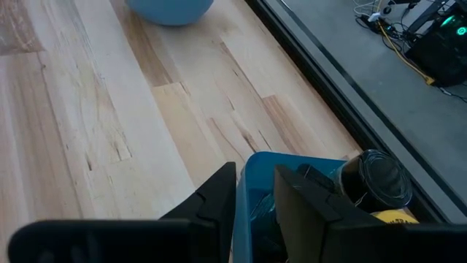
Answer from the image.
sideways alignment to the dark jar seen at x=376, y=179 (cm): right 8.8
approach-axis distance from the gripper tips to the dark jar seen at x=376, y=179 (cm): 4.7
